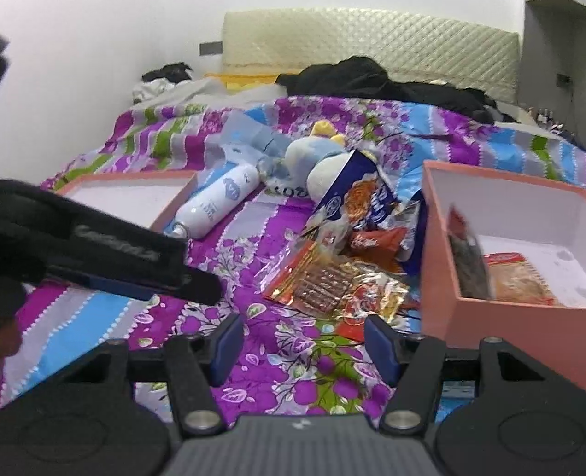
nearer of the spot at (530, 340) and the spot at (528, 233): the spot at (530, 340)
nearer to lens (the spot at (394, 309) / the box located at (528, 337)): the box located at (528, 337)
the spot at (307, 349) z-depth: 31cm
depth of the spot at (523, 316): 21cm
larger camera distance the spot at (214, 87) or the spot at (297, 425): the spot at (214, 87)
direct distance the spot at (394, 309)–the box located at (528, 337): 17cm
